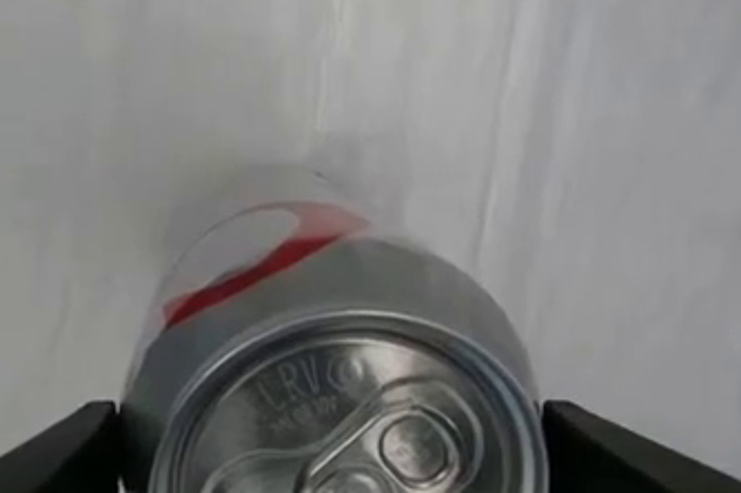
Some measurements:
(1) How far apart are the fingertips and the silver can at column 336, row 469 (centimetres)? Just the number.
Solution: 0.5
